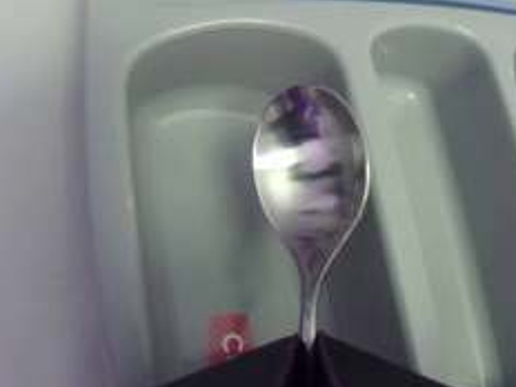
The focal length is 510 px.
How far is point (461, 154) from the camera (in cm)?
16.1
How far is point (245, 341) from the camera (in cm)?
13.5
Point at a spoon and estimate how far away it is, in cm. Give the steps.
Position in the image: (312, 161)
Edges: (271, 224), (364, 196)
Size in pixels = √((364 − 271)² + (224 − 196)²) = 97 px
Real size ≈ 2.1 cm
Distance from the camera = focal length × real size / size in pixels = 510 × 2.1 / 97 = 11.0 cm
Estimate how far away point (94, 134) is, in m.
0.110
